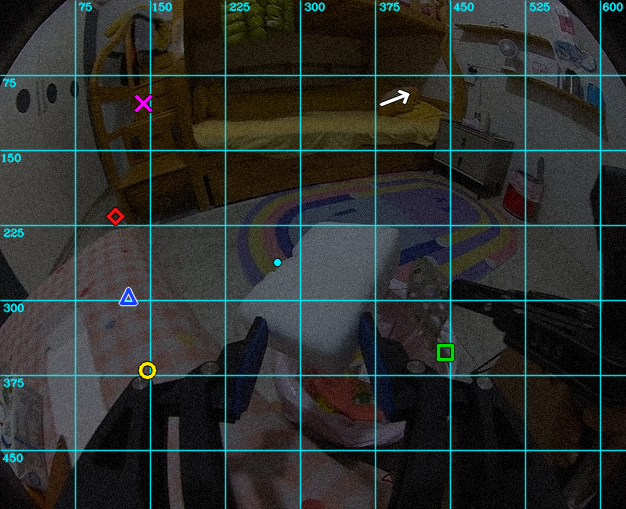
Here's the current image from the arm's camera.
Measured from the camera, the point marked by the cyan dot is 842mm away.
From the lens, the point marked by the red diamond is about 1222mm away.
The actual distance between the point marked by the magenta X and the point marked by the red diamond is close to 825mm.
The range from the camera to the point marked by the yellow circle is 134mm.
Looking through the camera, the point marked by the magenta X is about 1093mm away.
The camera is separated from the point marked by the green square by 299mm.
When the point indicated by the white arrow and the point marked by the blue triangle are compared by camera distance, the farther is the point indicated by the white arrow.
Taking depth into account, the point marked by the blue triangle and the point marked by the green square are 408mm apart.
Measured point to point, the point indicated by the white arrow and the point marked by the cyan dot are 1719mm apart.
